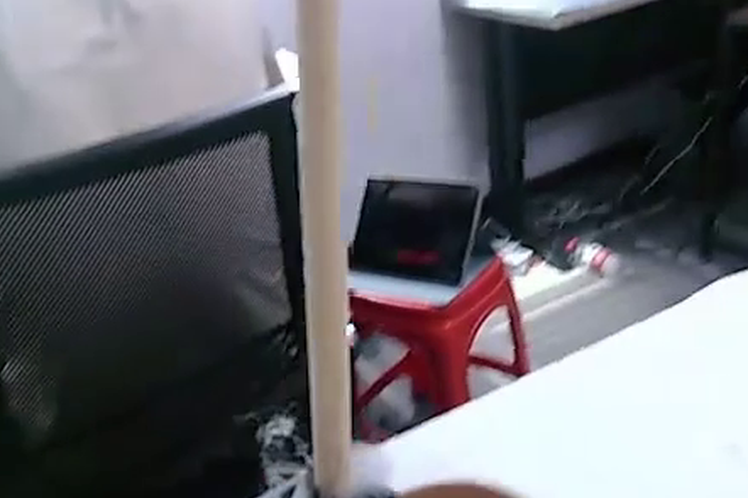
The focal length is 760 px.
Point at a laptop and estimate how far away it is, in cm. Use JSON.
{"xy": [418, 226], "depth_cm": 136.9}
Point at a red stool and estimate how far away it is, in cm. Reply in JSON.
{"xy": [437, 331], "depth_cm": 130.3}
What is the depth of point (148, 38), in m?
0.73
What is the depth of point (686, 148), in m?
2.19
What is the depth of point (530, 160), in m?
2.37
